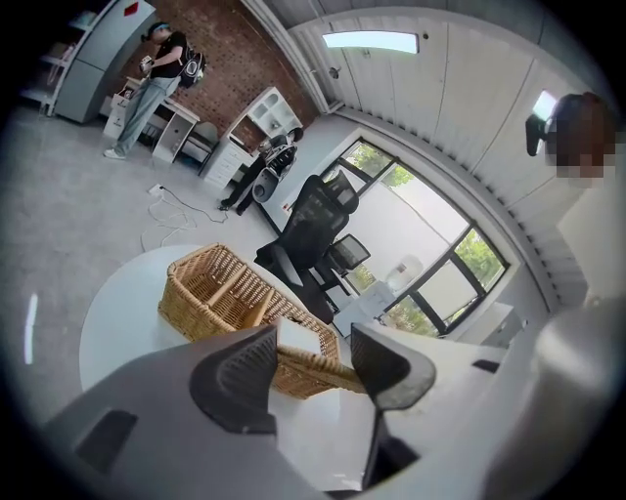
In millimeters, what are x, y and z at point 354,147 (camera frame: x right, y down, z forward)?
(797, -2111, 2577)

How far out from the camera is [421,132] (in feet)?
5.23

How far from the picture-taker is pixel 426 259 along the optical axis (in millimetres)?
1944

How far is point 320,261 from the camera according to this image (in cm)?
190.3

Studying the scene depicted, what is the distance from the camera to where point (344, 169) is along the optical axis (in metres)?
2.65

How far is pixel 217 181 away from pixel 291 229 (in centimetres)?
218.2

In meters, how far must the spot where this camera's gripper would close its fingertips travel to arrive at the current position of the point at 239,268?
0.20

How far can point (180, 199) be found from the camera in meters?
1.22

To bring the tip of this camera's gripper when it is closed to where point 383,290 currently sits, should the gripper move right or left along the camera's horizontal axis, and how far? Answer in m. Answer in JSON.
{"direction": "right", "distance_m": 0.794}

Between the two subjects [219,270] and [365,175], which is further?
[365,175]

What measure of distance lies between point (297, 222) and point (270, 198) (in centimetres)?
238.9

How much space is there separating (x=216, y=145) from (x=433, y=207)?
367.6cm

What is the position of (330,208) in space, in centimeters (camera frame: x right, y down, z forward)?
(10.0, -29.0, 95.7)

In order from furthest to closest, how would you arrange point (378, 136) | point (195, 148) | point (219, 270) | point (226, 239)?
point (378, 136) > point (195, 148) > point (226, 239) > point (219, 270)

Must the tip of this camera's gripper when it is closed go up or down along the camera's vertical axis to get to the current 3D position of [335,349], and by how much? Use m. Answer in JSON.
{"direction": "down", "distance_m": 0.146}

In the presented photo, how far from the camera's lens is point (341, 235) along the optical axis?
2.56 meters

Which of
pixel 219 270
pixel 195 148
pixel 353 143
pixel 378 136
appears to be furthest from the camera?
pixel 353 143

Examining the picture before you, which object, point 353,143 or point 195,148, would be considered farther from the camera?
point 353,143

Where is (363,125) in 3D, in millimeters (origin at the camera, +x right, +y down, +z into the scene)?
(920, -2424, 2240)

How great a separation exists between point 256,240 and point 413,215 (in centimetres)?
242.0

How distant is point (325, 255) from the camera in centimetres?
209.4

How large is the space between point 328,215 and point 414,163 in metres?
2.20

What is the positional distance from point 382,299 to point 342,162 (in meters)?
2.57

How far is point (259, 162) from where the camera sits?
1769 millimetres

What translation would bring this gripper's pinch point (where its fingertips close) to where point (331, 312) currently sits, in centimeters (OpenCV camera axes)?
(10.1, 36.2, 84.8)

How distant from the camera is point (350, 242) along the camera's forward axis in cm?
210.8

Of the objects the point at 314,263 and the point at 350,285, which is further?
the point at 350,285
